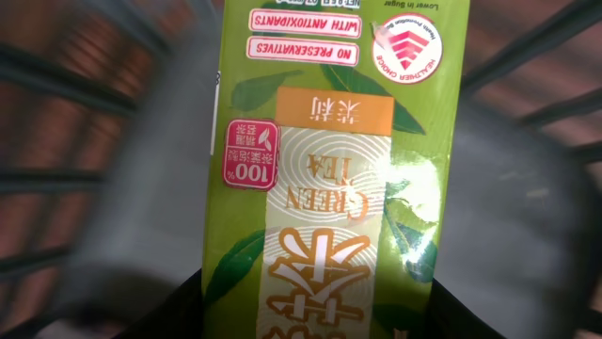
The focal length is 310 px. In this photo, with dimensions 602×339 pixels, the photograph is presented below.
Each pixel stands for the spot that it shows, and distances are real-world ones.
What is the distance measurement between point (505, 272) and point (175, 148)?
0.599 feet

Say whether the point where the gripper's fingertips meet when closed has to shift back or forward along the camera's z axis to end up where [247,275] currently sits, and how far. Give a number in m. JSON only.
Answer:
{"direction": "back", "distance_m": 0.029}

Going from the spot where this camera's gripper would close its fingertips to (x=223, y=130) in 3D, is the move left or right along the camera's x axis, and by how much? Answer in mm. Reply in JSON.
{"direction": "left", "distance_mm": 16}

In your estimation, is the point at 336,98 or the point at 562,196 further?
the point at 562,196

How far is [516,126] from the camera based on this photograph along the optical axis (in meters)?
0.157

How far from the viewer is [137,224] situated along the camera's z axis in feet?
0.517

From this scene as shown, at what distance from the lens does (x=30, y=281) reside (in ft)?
0.436

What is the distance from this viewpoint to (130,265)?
0.519ft

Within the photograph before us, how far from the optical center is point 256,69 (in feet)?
0.220

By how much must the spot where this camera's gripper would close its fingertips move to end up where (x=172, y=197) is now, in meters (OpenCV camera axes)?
(-0.066, -0.020, 0.063)

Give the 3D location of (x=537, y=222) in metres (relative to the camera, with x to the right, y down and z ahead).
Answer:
(0.121, 0.027, 0.156)

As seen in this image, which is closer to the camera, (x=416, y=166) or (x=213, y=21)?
(x=416, y=166)

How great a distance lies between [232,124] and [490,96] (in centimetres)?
17.0

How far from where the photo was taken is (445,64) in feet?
0.215

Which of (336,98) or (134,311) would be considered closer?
(336,98)

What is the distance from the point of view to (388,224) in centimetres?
6.4

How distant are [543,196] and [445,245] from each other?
5.6 cm

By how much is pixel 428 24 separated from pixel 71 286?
187 millimetres

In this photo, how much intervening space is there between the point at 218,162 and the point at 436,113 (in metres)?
0.048

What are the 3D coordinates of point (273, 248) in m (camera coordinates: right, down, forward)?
(-0.006, 0.017, 0.066)

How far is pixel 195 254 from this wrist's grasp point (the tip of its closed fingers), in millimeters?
85

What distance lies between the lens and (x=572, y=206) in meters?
0.152

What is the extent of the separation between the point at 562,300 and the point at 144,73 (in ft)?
0.768

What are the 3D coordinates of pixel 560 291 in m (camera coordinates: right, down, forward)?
(0.128, 0.060, 0.150)

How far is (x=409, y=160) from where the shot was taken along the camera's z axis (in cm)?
6.4
